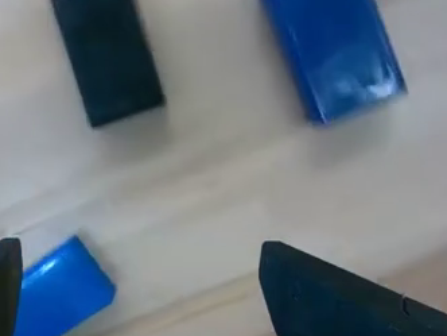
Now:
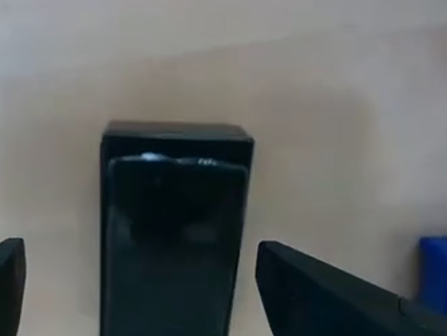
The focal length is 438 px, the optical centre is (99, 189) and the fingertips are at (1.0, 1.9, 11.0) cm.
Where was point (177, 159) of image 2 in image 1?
out of view
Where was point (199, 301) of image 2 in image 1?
[132, 66]
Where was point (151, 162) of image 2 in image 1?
out of view
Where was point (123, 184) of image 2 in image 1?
[66, 12]
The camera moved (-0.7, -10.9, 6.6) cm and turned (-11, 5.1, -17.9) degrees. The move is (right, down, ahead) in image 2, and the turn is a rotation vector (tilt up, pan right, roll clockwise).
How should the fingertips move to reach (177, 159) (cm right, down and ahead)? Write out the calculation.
In image 1: out of view, so can't triangulate
Depth ≈ 9.9 cm
Right of the camera = (x - centre x) * depth / focal length = (177 - 99) * 9.9 / 438 = 1.8 cm
Down from the camera = (y - centre y) * depth / focal length = (159 - 189) * 9.9 / 438 = -0.7 cm
From the fingertips = (right, down, depth) - fingertips = (1.8, -0.7, 9.9) - (1.0, 1.9, 11.0) = (0.8, -2.6, -1.1) cm
Is that point where the fingertips would close? no
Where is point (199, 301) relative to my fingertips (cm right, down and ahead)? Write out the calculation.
In image 1: (132, 66)
Lens distortion: small
With the camera's turn undone = (132, 66) rotated by (11, -5.1, 17.9) degrees = (147, -17)
Parallax in y = -17 - 301 = -318 px
Pixels from centre = -17 - 189 = -206 px
Depth = (focal length * move down - pixels from centre * move ahead) / parallax = (438 * (-10.9) - (-206) * 6.6) / (-318) = (-4774.2 - (-1359.6)) / (-318) = -3414.6 / (-318) = 10.7 cm
Right of the camera = (x - centre x) * depth / focal length = (199 - 99) * 10.7 / 438 = 2.4 cm
Down from the camera = (y - centre y) * depth / focal length = (301 - 189) * 10.7 / 438 = 2.7 cm
From the fingertips = (right, down, depth) - fingertips = (2.4, 2.7, 10.7) - (1.0, 1.9, 11.0) = (1.4, 0.8, -0.3) cm
Is that point where the fingertips would close? yes
